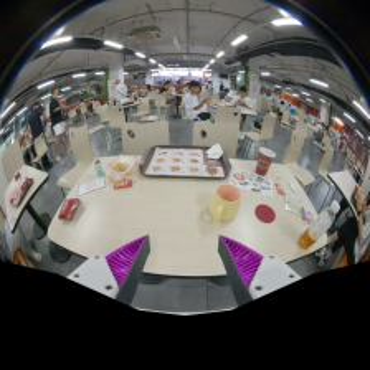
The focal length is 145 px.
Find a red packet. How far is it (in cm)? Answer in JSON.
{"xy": [70, 210], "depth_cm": 43.0}
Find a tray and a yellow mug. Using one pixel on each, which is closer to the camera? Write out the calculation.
Tray: pixel (182, 162), depth ≈ 73.1 cm
Yellow mug: pixel (225, 202), depth ≈ 41.6 cm
Compare the depths: 41.6 < 73.1
Closer: yellow mug
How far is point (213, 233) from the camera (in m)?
0.431
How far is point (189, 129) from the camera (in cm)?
338.1
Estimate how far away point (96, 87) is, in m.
4.743
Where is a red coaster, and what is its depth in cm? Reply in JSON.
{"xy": [264, 213], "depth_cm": 48.8}
